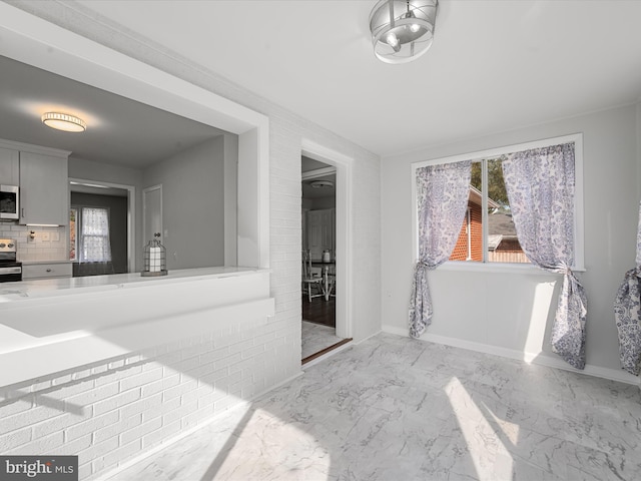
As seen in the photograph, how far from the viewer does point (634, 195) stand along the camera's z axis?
2674 millimetres

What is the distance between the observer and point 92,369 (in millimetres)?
1624

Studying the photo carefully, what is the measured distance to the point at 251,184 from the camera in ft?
8.23

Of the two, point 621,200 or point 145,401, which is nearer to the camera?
point 145,401

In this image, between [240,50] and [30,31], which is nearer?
[30,31]

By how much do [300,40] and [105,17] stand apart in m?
1.09

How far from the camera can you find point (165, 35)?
5.93 ft

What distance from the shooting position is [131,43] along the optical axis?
1781 mm

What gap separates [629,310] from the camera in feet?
8.25

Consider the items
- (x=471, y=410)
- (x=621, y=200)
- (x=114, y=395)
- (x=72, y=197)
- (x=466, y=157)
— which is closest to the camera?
(x=114, y=395)

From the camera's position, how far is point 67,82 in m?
2.47

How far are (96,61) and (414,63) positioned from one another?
195 cm

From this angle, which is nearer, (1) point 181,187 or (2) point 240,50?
(2) point 240,50

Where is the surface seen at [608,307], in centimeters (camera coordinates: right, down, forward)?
(272, 63, 279)

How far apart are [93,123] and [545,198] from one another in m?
5.01

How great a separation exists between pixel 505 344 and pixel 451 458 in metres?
2.03

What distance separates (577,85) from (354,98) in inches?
70.7

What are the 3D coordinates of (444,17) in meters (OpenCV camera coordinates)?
(0.69, -1.24, 1.65)

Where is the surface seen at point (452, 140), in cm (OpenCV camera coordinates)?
(163, -123, 365)

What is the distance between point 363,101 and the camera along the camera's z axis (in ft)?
8.73

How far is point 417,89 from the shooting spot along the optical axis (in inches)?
96.5

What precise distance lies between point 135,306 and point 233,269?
2.75 ft

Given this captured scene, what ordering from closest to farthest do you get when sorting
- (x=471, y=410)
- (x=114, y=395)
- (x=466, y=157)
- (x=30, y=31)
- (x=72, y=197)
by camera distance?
(x=30, y=31)
(x=114, y=395)
(x=471, y=410)
(x=466, y=157)
(x=72, y=197)
